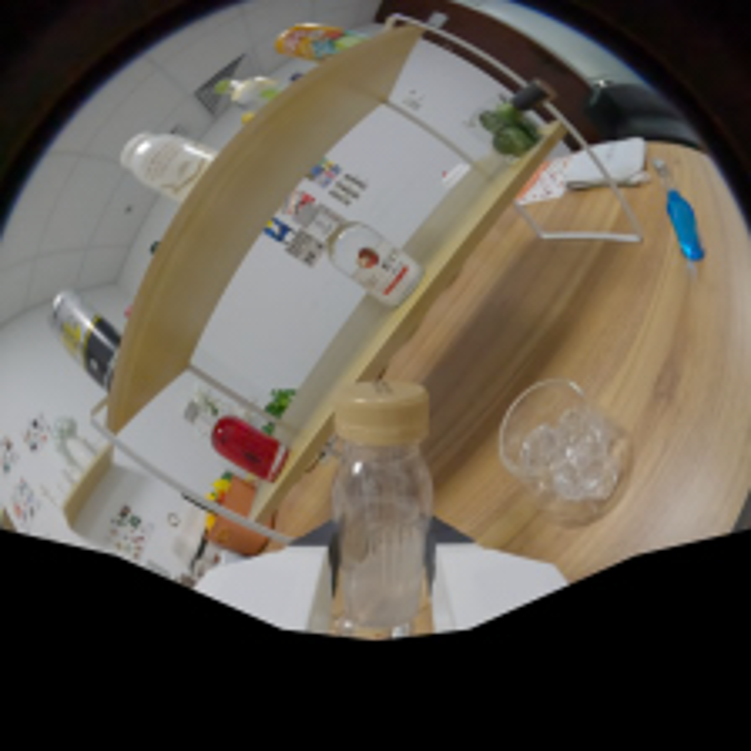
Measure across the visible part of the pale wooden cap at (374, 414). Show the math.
Real size ≈ 2.9 cm
Edges: (336, 414), (427, 414)
Size in pixels = 427 − 336 = 91 px
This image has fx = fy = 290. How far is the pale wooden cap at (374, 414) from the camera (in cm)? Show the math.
Distance = focal length × real size / size in pixels = 290 × 2.9 / 91 = 9.2 cm
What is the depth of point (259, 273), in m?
1.810
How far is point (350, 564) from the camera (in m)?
0.100
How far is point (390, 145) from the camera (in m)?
1.582
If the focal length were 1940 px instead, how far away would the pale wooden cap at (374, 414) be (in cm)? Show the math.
Distance = focal length × real size / size in pixels = 1940 × 2.9 / 91 = 61.8 cm
